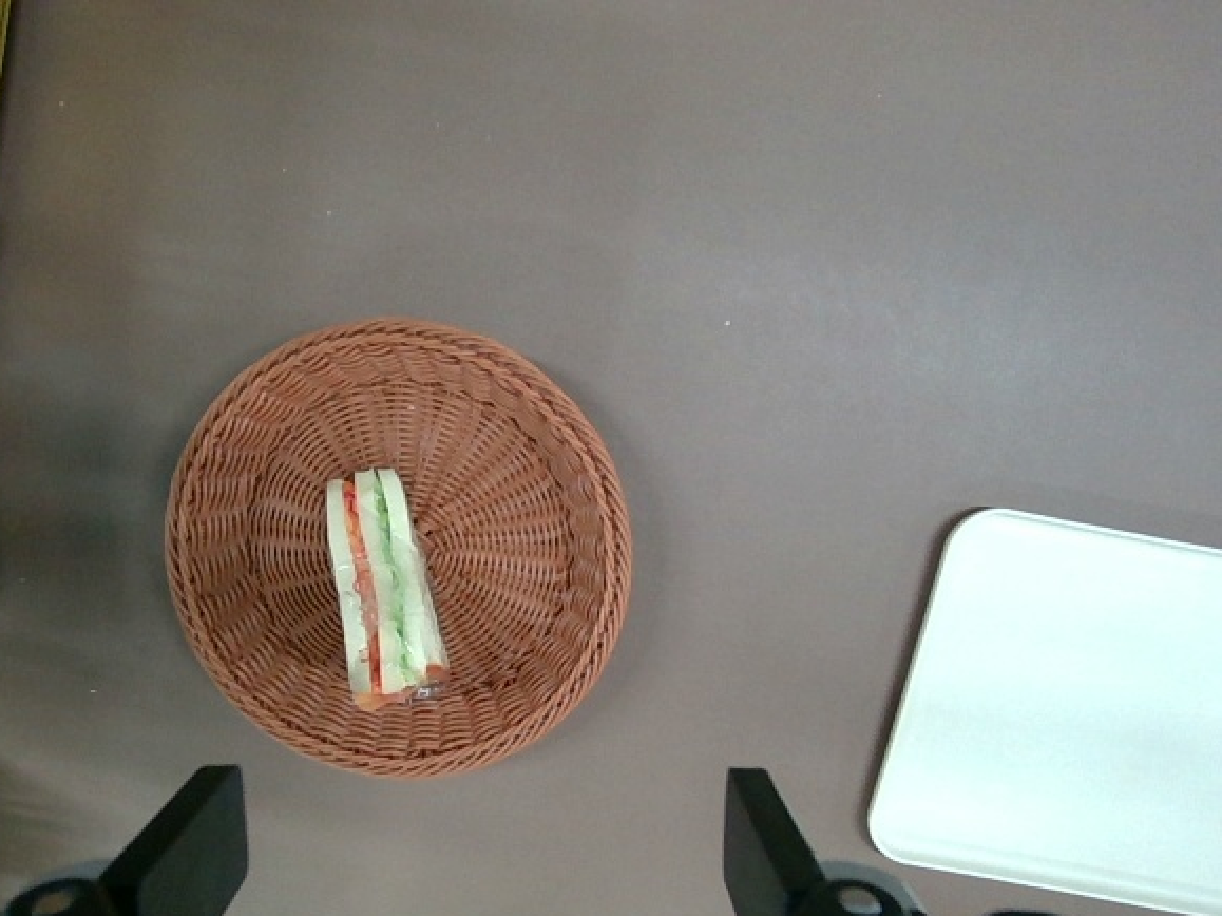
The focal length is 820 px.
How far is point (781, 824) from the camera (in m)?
0.125
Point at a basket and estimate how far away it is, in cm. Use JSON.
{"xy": [231, 486], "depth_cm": 53.0}
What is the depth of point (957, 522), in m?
0.550
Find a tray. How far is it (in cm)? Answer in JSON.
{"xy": [1075, 720], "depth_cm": 57.0}
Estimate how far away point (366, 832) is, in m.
0.605
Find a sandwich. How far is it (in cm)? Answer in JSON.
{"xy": [385, 587], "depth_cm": 47.9}
